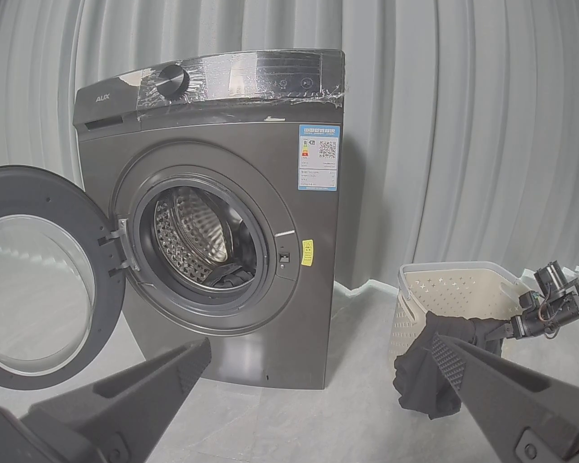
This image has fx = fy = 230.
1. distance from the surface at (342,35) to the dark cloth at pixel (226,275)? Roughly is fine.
approx. 1.00 meters
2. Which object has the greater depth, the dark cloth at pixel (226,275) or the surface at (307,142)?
the dark cloth at pixel (226,275)
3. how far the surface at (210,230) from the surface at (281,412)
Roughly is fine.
approx. 0.61 meters
